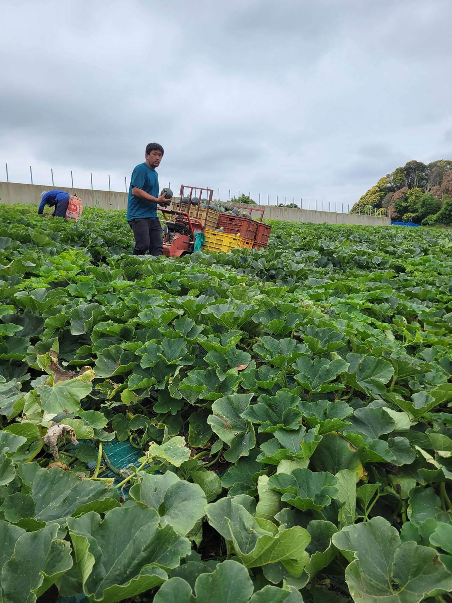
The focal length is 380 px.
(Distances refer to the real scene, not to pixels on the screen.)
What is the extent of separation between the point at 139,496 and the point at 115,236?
227 inches

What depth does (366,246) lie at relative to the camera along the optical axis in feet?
27.1

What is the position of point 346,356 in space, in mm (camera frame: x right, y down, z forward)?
(684, 313, 2156)

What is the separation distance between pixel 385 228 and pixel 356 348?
1720 centimetres

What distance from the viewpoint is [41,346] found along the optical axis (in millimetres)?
2248

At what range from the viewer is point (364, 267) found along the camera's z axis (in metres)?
6.41

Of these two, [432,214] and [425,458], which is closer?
[425,458]

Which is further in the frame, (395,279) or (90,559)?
(395,279)

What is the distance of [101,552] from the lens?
2.91 ft

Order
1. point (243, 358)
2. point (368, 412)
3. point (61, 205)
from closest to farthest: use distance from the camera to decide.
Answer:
point (368, 412) → point (243, 358) → point (61, 205)

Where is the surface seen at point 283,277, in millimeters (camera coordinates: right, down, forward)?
(715, -301, 4754)

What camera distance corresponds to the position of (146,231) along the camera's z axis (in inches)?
229

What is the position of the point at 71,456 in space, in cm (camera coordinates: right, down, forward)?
(-65, 65, 160)

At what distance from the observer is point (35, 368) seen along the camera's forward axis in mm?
2197

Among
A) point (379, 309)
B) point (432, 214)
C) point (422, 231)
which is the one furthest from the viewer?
point (432, 214)

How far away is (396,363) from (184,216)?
5.79 metres

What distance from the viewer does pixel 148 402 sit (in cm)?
212

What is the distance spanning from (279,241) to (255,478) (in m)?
8.37

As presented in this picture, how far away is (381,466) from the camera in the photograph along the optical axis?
5.18 feet

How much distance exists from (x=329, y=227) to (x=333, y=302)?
12.9m

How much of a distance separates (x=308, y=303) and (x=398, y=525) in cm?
211

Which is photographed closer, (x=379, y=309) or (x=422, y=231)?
(x=379, y=309)

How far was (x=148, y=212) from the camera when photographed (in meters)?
5.77
